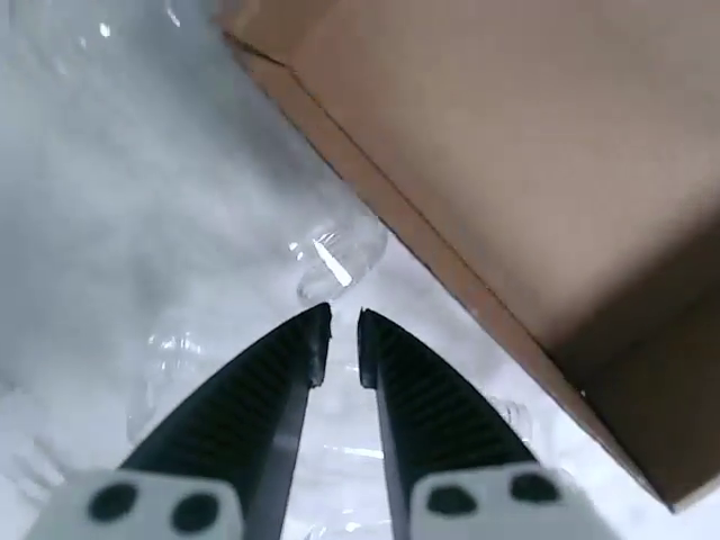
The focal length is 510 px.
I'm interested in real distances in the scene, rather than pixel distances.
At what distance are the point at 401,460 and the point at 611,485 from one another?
13.5cm

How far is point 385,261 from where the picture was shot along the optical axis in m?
0.157

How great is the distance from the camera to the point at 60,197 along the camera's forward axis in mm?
151

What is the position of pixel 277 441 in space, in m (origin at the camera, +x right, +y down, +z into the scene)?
(-0.018, 0.032, 0.095)

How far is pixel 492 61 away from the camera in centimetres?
13.8

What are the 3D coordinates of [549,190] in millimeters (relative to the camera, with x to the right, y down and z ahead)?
(52, -23, 148)

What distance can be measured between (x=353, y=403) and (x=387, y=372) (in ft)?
0.206

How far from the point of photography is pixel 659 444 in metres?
0.136

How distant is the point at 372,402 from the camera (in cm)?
17.3

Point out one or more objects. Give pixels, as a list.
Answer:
- clear bottle [338,249]

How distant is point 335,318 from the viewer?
163 mm

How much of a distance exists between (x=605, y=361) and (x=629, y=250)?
3.8 centimetres

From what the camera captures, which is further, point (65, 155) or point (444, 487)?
point (65, 155)

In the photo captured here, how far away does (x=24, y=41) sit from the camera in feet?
0.450

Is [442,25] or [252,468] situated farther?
[442,25]

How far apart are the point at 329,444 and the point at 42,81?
0.142 metres

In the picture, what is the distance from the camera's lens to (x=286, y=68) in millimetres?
136
